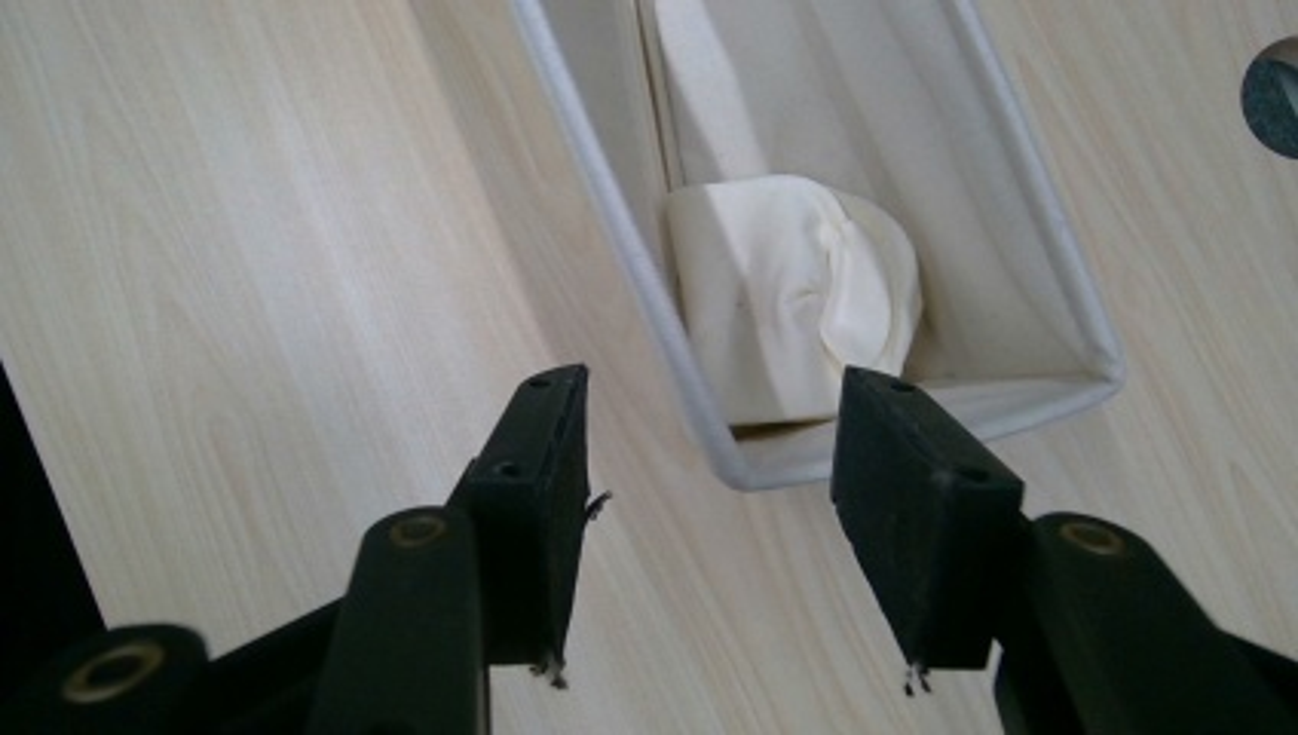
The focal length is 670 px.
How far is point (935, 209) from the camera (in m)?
0.208
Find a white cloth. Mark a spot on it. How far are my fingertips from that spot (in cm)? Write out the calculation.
Where the fingertips would meet: pixel (700, 418), depth ≈ 11.2 cm
White cloth: pixel (794, 255), depth ≈ 21.1 cm
Forward = object depth − fingertip depth = 21.1 − 11.2 = 9.9 cm
Right of the fingertips ≈ 3.8 cm
Down from the fingertips ≈ -4.5 cm
Distance = √(forward² + right² + down²) = √(9.9² + 3.8² + (-4.5)²) = 11.5 cm
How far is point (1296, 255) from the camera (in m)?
0.257
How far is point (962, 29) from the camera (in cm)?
16.4
